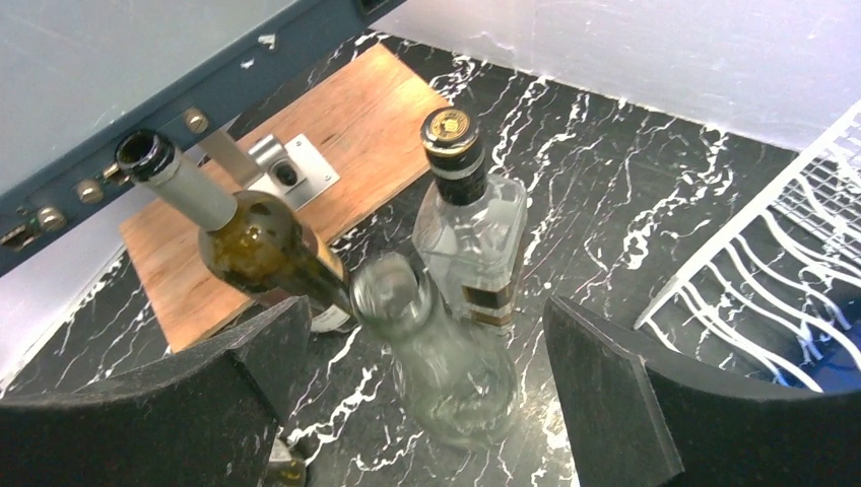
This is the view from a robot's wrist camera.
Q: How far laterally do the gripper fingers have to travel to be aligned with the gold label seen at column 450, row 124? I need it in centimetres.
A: Right by 1.2 cm.
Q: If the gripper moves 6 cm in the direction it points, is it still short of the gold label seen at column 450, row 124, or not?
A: Yes.
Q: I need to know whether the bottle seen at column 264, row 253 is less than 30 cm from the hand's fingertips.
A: Yes.
